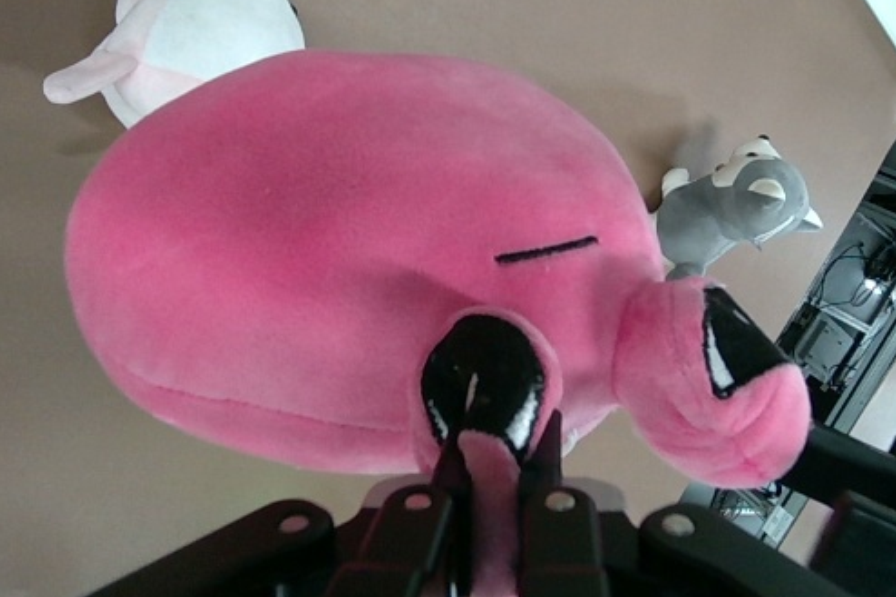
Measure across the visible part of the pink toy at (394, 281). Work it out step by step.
Actual size ≈ 17.0 cm
Endpoints: (142, 122), (713, 483)
Apparent size = √((713 − 142)² + (483 − 122)²) = 676 px
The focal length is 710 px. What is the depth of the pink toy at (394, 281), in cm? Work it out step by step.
Distance = focal length × actual size ÷ apparent size = 710 × 17.0 ÷ 676 = 17.9 cm
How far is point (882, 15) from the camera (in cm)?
104.2
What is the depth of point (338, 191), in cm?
17.1
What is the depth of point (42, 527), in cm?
57.4
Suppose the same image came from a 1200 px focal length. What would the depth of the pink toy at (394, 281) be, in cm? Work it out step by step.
Distance = focal length × actual size ÷ apparent size = 1200 × 17.0 ÷ 676 = 30.2 cm
